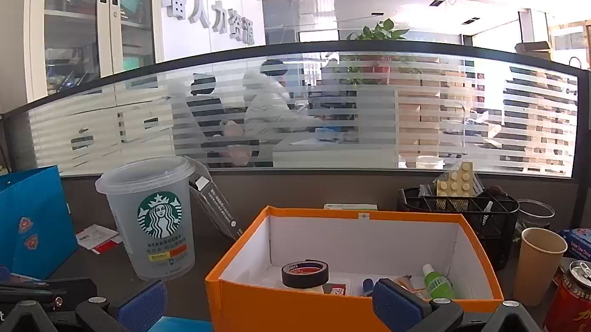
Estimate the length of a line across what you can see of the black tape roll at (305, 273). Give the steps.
Real size ≈ 5.5 cm
Edges: (281, 279), (328, 270)
Apparent size = √((328 - 281)² + (279 - 270)²) = 48 px
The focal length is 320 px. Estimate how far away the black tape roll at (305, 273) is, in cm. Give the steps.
Distance from the camera = focal length × real size / apparent size = 320 × 5.5 / 48 = 36.7 cm
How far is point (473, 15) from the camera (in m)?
3.80
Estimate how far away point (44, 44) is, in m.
0.73
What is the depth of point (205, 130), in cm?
58.7
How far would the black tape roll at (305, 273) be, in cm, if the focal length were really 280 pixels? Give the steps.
Distance from the camera = focal length × real size / apparent size = 280 × 5.5 / 48 = 32.1 cm
